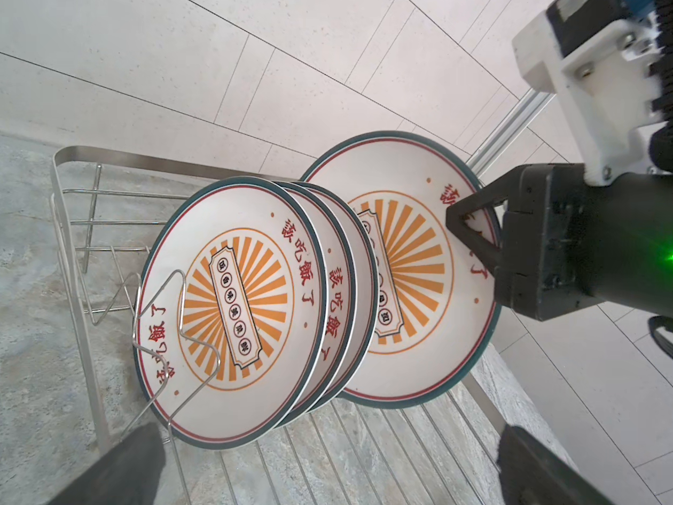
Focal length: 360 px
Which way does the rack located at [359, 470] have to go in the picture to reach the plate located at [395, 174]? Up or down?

Up.

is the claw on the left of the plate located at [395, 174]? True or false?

True.

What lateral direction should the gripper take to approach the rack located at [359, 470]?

Right.

